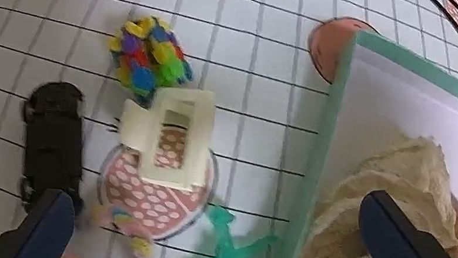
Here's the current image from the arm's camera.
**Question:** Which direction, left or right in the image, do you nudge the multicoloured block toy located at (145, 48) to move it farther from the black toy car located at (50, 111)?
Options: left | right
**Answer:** right

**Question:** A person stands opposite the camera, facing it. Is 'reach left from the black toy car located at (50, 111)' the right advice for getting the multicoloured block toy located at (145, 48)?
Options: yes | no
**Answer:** yes

